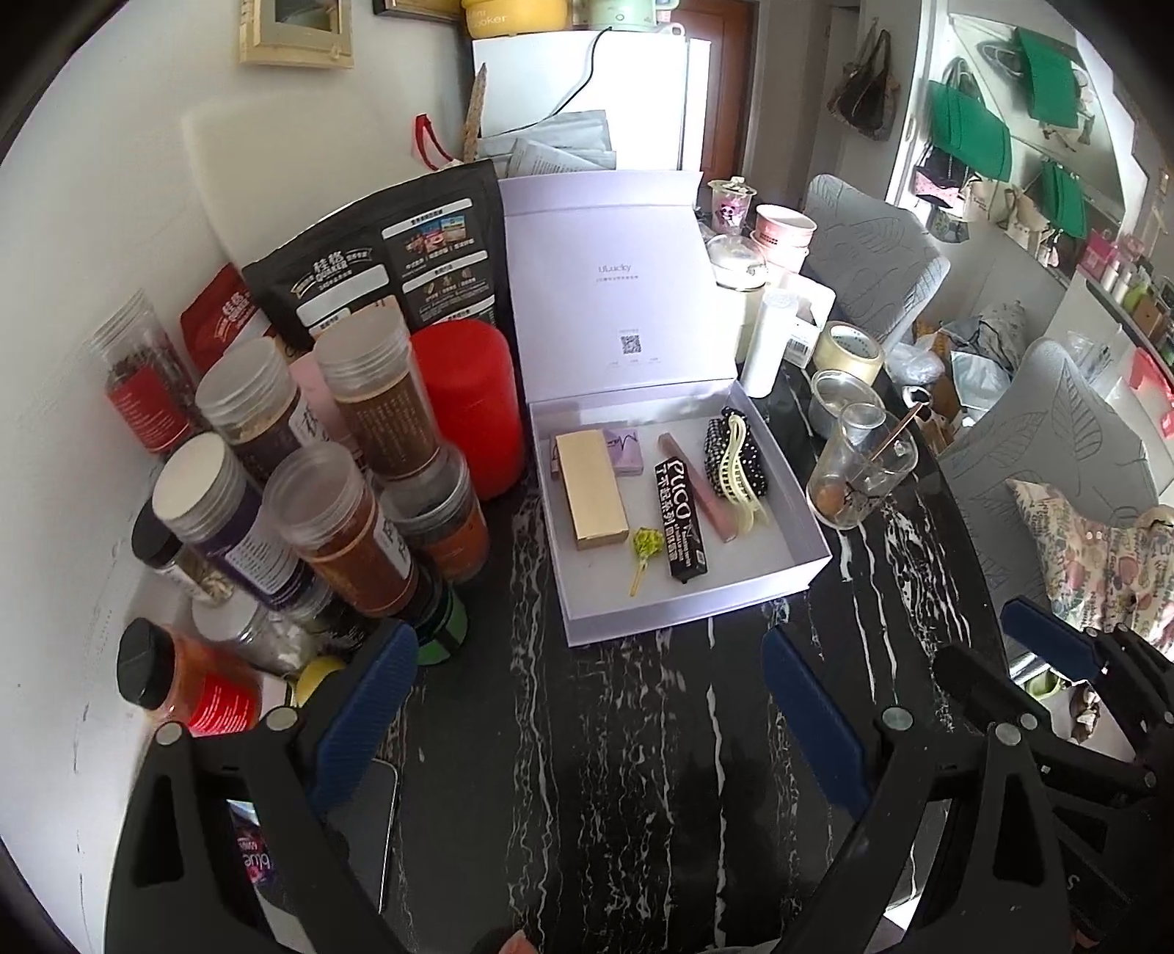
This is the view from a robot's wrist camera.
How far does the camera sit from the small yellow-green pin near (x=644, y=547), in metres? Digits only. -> 0.379
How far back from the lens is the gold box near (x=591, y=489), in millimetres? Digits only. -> 386
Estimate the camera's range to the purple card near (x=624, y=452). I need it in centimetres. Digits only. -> 44.5
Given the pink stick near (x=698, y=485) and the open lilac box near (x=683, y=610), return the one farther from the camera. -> pink stick
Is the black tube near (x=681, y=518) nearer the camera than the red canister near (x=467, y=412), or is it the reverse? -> red canister
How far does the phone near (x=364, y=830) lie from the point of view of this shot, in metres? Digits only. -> 0.251
